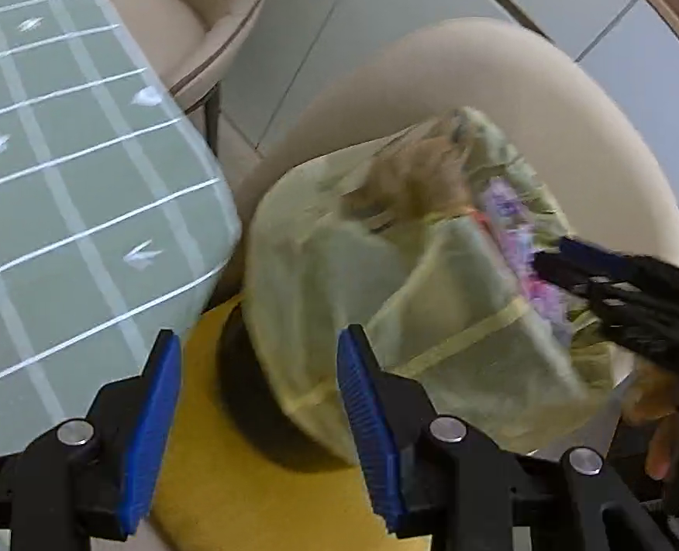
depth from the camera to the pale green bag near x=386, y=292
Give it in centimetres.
23.9 centimetres
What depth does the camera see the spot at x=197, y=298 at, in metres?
0.234 metres
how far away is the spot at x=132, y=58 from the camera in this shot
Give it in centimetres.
26.4 centimetres
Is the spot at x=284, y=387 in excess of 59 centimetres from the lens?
No
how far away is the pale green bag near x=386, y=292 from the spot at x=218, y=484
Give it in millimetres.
275 millimetres
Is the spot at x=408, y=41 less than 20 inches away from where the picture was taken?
Yes
